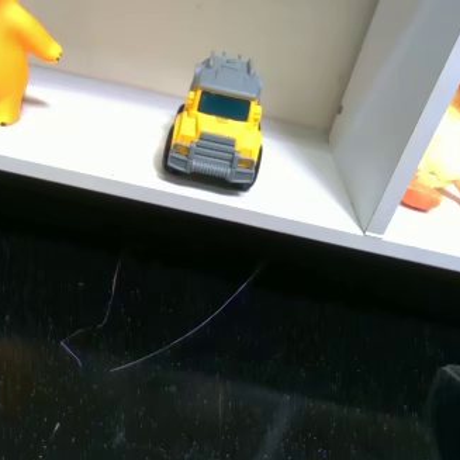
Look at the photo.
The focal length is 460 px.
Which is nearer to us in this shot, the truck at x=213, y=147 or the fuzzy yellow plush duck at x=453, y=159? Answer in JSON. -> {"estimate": "truck"}
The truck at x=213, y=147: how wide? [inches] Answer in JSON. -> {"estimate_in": 2.0}
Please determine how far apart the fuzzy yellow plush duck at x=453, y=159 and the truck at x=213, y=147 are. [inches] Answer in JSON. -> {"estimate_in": 7.7}
